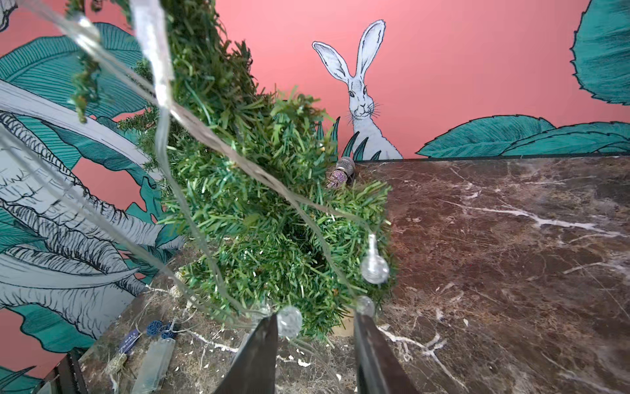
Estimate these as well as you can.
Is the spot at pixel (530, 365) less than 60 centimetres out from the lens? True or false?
true

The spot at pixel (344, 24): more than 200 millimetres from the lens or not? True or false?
true

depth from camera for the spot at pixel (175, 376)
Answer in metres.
0.402 metres

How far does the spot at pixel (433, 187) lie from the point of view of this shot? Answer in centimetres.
45.9 centimetres

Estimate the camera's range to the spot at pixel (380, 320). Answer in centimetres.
33.0 centimetres

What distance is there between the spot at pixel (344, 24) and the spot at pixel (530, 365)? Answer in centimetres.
58.2 centimetres

